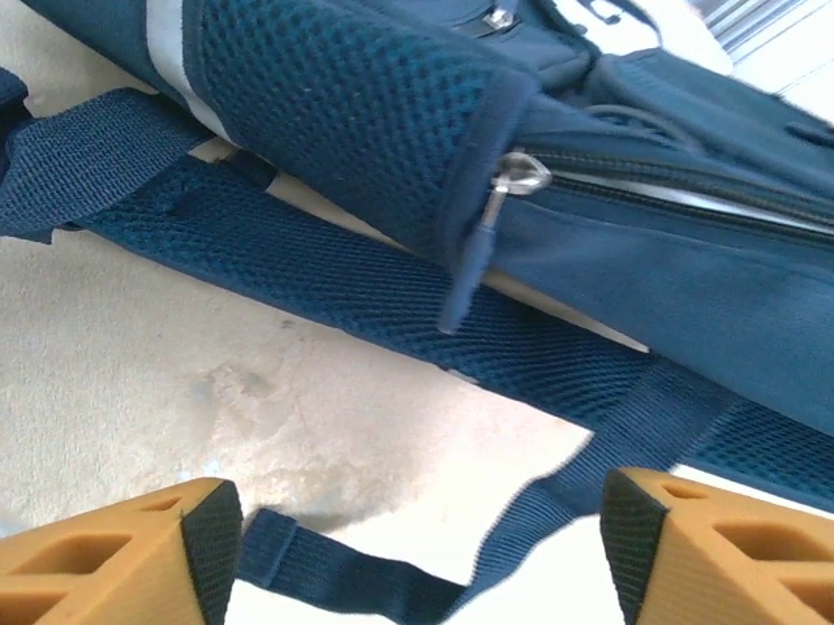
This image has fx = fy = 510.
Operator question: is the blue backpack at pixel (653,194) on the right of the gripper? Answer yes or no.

Yes.

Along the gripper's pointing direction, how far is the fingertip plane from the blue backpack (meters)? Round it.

0.04 m.

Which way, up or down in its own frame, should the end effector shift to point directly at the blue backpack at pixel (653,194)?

Up.

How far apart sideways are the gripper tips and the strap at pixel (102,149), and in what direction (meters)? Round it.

Left by 0.09 m.

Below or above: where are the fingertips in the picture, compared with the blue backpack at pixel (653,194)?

Below.

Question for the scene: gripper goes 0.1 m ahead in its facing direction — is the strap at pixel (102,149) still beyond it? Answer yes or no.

No.

